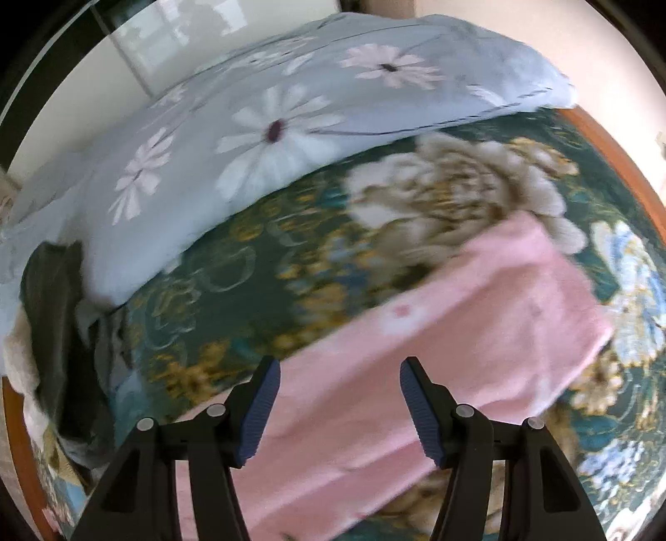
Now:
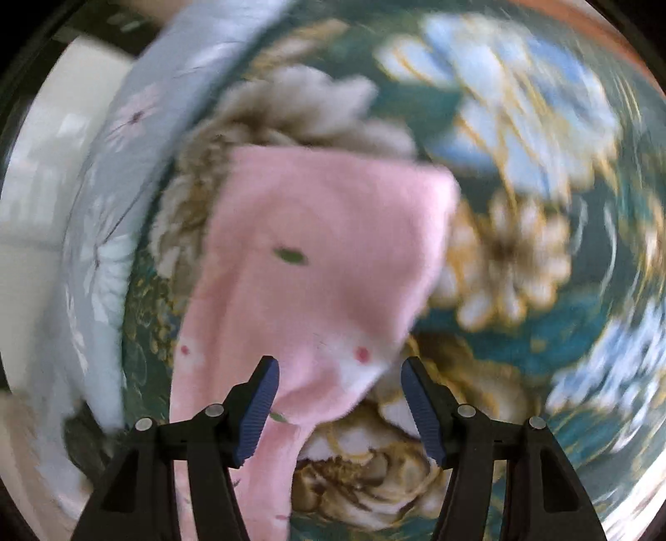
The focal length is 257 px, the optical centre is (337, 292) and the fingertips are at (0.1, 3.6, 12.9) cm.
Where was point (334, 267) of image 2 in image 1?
[551, 338]
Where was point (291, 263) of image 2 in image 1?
[534, 320]
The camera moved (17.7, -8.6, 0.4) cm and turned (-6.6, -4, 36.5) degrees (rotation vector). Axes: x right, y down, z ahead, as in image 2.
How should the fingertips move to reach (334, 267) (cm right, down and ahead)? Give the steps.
Match in image 1: (551, 338)
Lens distortion: too large to triangulate
Depth ≈ 14.1 cm
Right of the camera = (x - centre x) * depth / focal length = (334 - 337) * 14.1 / 257 = -0.2 cm
Down from the camera = (y - centre y) * depth / focal length = (267 - 292) * 14.1 / 257 = -1.4 cm
From the fingertips = (right, down, depth) - fingertips = (-0.2, -1.4, 14.1) - (0.1, 3.6, 12.9) = (-0.3, -5.0, 1.2) cm
Would closing now pinch that exact spot? no
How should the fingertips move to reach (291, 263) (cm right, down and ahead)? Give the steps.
Match in image 1: (534, 320)
Lens distortion: too large to triangulate
Depth ≈ 15.0 cm
Right of the camera = (x - centre x) * depth / focal length = (291 - 337) * 15.0 / 257 = -2.7 cm
Down from the camera = (y - centre y) * depth / focal length = (263 - 292) * 15.0 / 257 = -1.7 cm
From the fingertips = (right, down, depth) - fingertips = (-2.7, -1.7, 15.0) - (0.1, 3.6, 12.9) = (-2.8, -5.3, 2.1) cm
Would closing now pinch that exact spot? no
